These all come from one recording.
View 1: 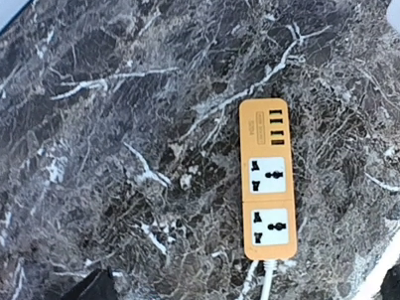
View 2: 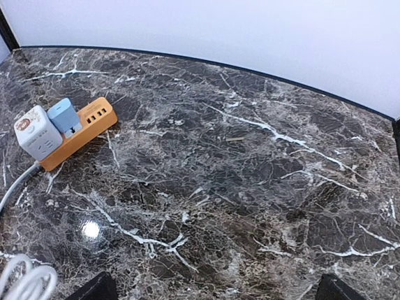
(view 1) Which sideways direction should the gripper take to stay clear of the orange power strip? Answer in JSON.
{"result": "left"}
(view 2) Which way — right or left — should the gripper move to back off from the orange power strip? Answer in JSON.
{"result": "right"}
